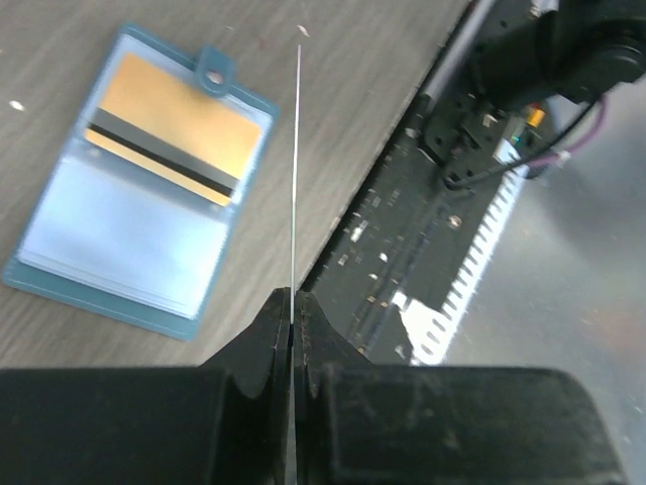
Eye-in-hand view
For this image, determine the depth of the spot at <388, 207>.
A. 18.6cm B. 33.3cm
B. 33.3cm
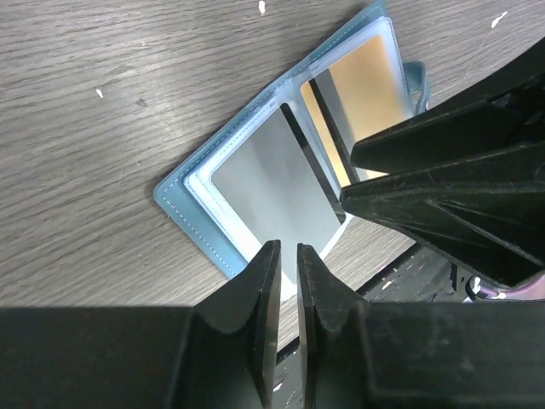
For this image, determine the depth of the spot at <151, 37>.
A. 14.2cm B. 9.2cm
A. 14.2cm
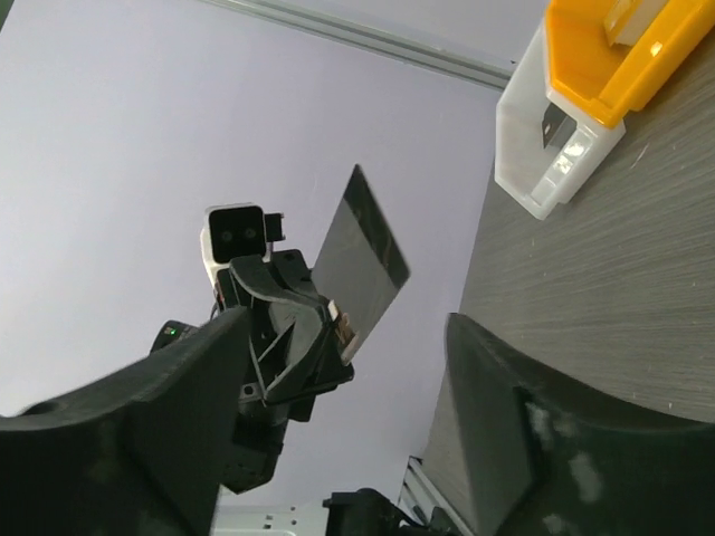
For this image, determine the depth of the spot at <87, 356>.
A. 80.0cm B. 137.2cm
A. 80.0cm
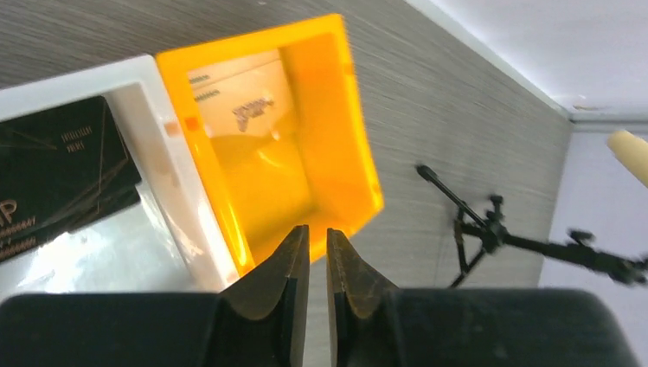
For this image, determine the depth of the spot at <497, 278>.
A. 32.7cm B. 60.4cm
B. 60.4cm
